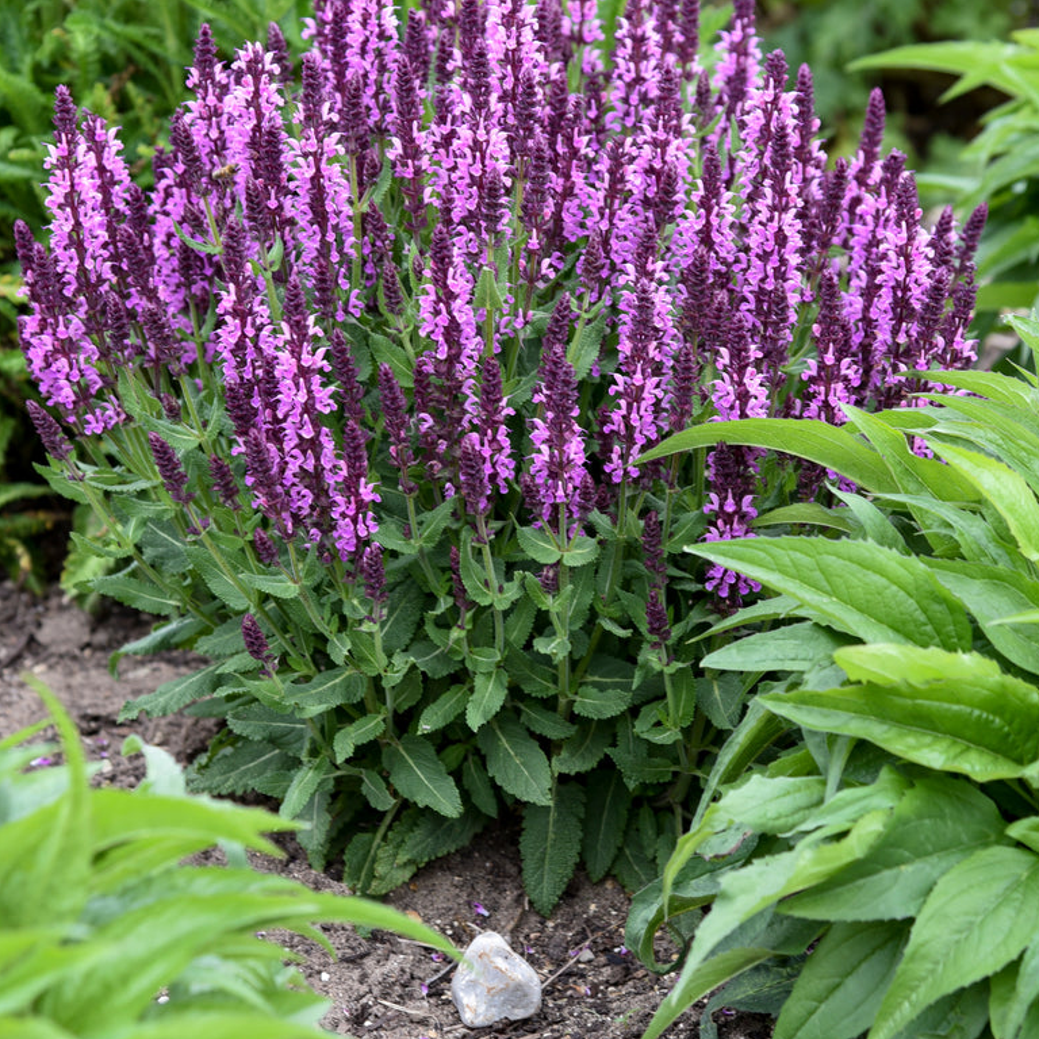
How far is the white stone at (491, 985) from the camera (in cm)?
269.5
